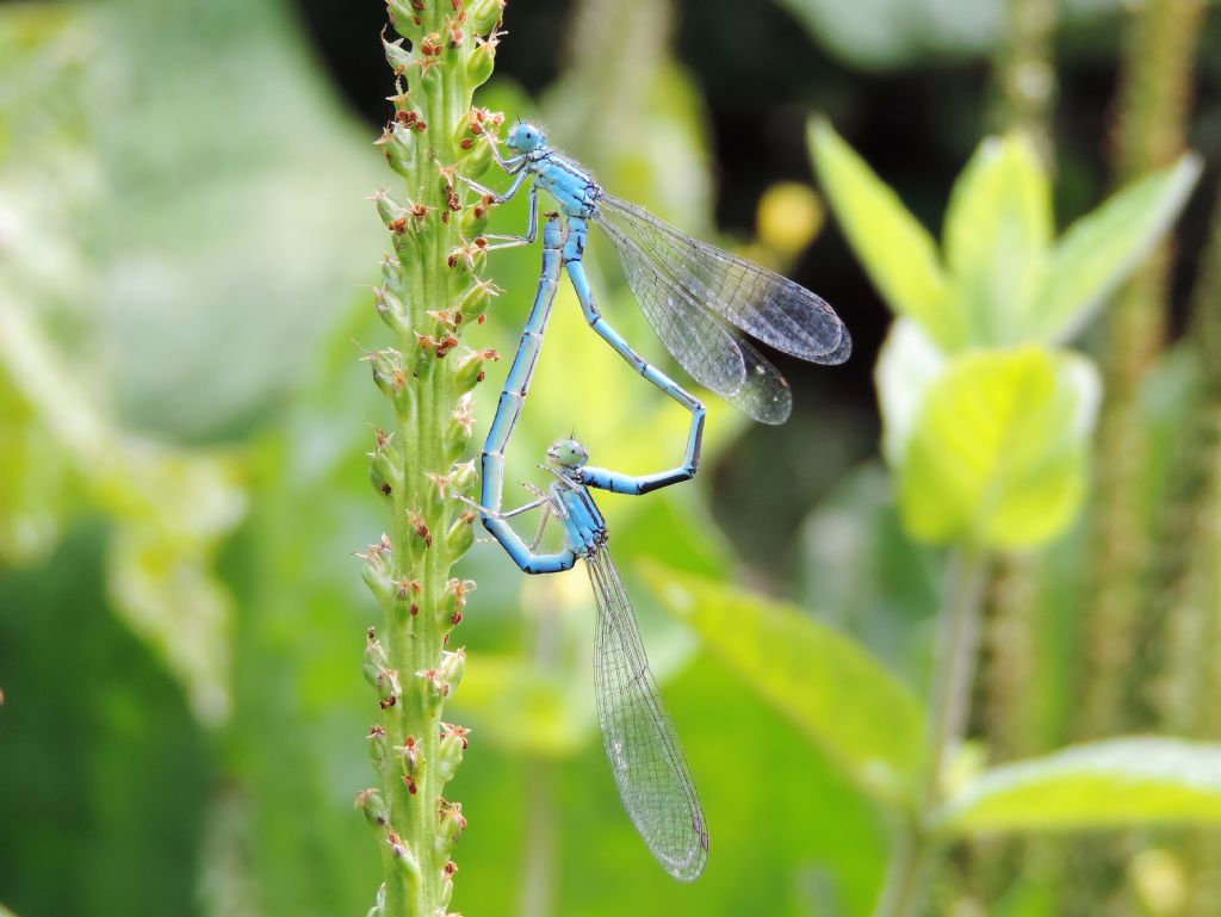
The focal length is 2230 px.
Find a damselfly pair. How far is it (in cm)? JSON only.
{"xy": [718, 361], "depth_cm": 15.3}
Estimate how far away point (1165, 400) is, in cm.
19.1
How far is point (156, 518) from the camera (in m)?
0.18
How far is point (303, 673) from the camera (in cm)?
15.7
